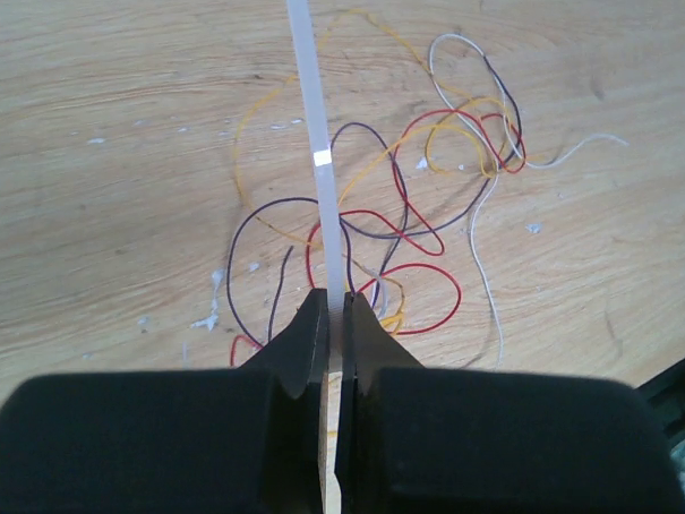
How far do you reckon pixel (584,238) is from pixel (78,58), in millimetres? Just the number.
423
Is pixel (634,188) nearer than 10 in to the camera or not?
no
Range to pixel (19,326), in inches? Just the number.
9.6
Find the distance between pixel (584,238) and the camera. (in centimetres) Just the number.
40.5
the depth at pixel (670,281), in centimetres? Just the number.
44.0
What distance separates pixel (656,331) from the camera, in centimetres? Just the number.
42.3
